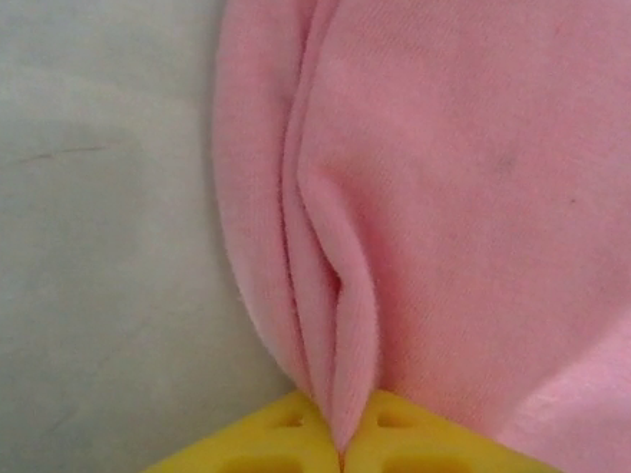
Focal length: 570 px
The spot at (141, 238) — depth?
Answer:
Around 83 mm
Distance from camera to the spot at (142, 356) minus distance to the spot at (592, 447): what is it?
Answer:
Around -23 mm
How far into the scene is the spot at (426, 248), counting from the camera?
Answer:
Around 93 mm
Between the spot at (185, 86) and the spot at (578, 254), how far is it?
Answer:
Around 76 mm
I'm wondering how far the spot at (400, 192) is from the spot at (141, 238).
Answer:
Around 41 mm
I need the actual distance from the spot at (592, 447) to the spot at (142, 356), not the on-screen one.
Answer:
Around 86 mm
